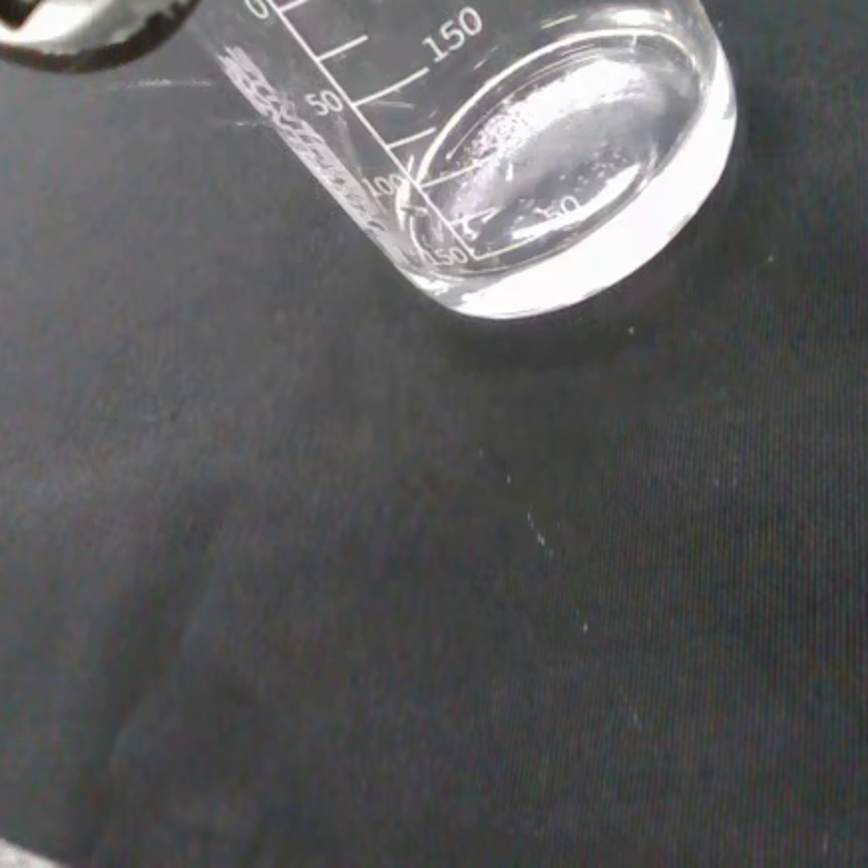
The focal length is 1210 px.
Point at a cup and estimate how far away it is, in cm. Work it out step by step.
Position in the image: (506, 132)
Edge pixels: (261, 116), (735, 116)
Size in the image = 735 - 261 = 474 px
Actual size ~ 7.7 cm
Distance = focal length * actual size / size in the image = 1210 * 7.7 / 474 = 19.7 cm
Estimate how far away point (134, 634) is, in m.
0.218
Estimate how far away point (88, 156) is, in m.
0.342
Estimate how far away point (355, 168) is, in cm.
19.0
